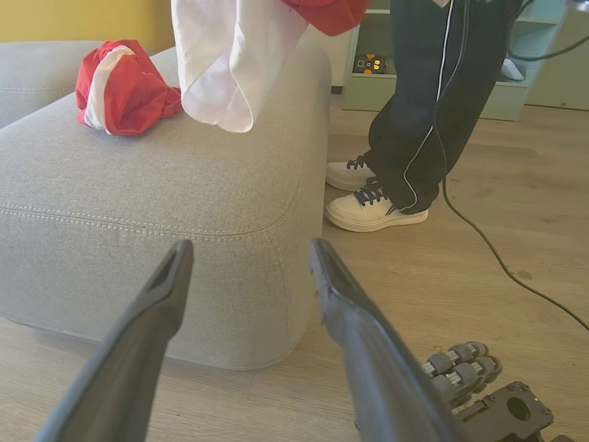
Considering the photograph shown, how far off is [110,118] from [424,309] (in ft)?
2.188

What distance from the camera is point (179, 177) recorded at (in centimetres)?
32.7

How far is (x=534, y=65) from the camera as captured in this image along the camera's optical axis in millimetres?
1484

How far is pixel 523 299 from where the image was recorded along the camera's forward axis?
0.705 m

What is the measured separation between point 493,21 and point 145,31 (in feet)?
3.412

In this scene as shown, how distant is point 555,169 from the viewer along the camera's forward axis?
118.2cm

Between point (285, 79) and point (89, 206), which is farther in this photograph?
point (285, 79)

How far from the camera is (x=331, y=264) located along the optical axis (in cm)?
9.1

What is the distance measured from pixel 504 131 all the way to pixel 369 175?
2.912 feet

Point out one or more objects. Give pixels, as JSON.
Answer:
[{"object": "black cable", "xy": [513, 277]}]

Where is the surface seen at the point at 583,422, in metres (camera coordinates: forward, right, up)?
(0.512, 0.469, -0.328)

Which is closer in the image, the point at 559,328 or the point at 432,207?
the point at 559,328

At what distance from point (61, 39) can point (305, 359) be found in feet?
4.432

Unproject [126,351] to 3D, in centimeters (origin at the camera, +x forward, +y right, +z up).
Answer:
(6.2, -3.6, -2.8)

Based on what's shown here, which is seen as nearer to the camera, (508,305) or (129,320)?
(129,320)

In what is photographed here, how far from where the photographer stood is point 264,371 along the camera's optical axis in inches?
20.84

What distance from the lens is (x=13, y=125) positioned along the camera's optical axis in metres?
0.413

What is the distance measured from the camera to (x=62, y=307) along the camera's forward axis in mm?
371
